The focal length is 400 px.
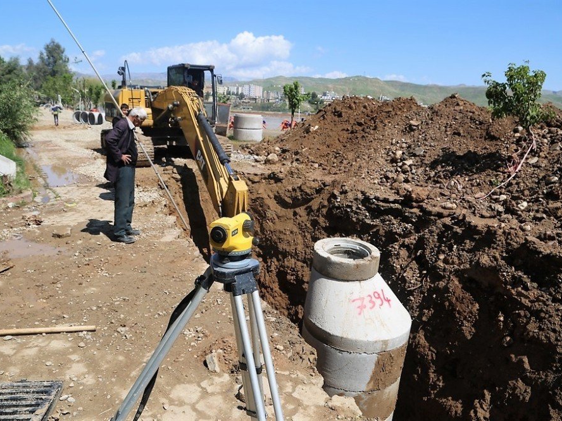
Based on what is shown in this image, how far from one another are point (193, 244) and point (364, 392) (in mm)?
3462

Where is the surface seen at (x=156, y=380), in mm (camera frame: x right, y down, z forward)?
(-1142, 1559, 3659)

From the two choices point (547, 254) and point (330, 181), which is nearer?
point (547, 254)

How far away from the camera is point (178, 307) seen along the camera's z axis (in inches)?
102

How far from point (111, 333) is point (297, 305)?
343 centimetres

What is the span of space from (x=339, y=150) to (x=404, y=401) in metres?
6.78

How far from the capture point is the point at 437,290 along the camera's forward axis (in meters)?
5.50

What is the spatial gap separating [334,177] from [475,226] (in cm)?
341

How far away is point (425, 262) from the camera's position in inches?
229

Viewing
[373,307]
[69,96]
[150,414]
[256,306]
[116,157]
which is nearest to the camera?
[256,306]

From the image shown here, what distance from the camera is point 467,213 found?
6.02 metres

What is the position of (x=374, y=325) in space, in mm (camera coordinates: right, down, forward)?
(1010, 1245, 4398)

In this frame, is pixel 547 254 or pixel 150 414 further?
pixel 547 254

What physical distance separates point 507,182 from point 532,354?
317 centimetres

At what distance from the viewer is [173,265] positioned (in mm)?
5855

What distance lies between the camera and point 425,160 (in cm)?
840

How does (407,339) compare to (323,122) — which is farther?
(323,122)

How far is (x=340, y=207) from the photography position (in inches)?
273

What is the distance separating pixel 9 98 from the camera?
52.1 feet

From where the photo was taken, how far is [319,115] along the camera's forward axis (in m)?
13.3

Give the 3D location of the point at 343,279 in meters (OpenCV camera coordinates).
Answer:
(0.69, 0.77, 4.47)

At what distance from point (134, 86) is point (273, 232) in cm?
706

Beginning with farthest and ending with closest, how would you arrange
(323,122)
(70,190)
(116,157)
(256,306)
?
1. (323,122)
2. (70,190)
3. (116,157)
4. (256,306)
